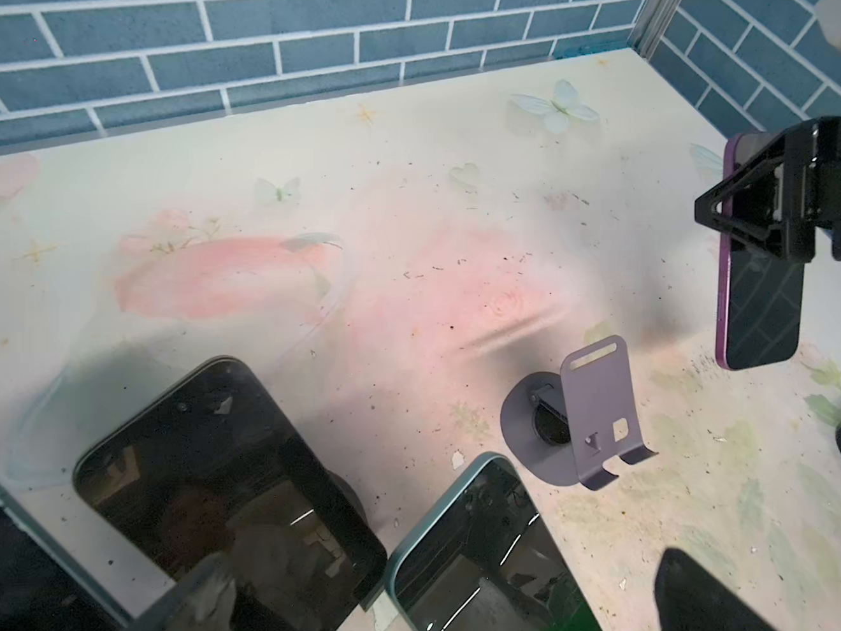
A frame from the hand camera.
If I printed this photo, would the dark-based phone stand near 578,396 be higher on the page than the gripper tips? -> yes
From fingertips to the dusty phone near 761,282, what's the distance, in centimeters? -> ~28.0 cm
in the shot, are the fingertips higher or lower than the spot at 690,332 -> lower
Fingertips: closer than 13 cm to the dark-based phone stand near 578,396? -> no
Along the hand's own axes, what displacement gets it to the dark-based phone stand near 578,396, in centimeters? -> right: 9.1 cm, down: 7.5 cm and forward: 16.2 cm
